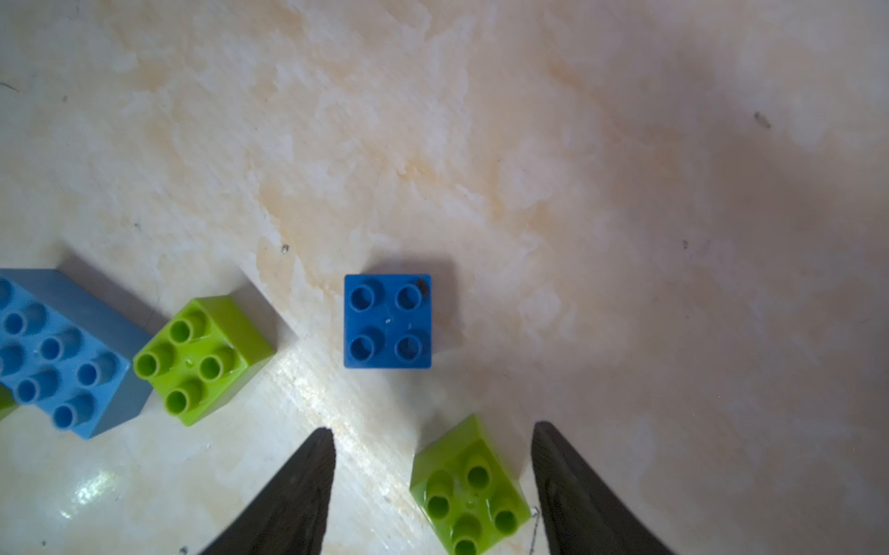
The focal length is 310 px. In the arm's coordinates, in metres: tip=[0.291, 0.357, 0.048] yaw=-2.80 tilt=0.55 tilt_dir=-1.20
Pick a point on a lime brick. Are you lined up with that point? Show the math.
Lime brick: at (469, 484)
Where the gripper would land: (436, 405)
Offset right in the image ~ 0.011 m
Offset up in the image ~ -0.016 m
Image right, in the arm's axes = (cos(yaw), sin(yaw)) = (cos(-2.80), sin(-2.80)) = (-0.942, -0.335)
Image up, in the arm's axes = (-sin(yaw), cos(yaw)) = (0.335, -0.942)
Move = offset right * image right + offset up * image up = 0.011 * (-0.942, -0.335) + (-0.016) * (0.335, -0.942) = (-0.016, 0.011) m
Goal = tip + move = (0.291, 0.357) + (-0.016, 0.011) = (0.275, 0.368) m
Distance to move = sqrt((-0.016)**2 + 0.011**2) = 0.019 m
Lined up (within 0.02 m)? 0.019 < 0.02, so yes
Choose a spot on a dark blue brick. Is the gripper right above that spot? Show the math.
Dark blue brick: at (387, 320)
Where the gripper would land: (436, 405)
Offset right in the image ~ -0.018 m
Offset up in the image ~ 0.034 m
Image right, in the arm's axes = (cos(yaw), sin(yaw)) = (cos(-2.80), sin(-2.80)) = (-0.942, -0.335)
Image up, in the arm's axes = (-sin(yaw), cos(yaw)) = (0.335, -0.942)
Move = offset right * image right + offset up * image up = -0.018 * (-0.942, -0.335) + 0.034 * (0.335, -0.942) = (0.028, -0.026) m
Goal = tip + move = (0.291, 0.357) + (0.028, -0.026) = (0.319, 0.331) m
Distance to move = sqrt(0.028**2 + (-0.026)**2) = 0.038 m
Lined up (within 0.02 m)? 0.038 >= 0.02, so no
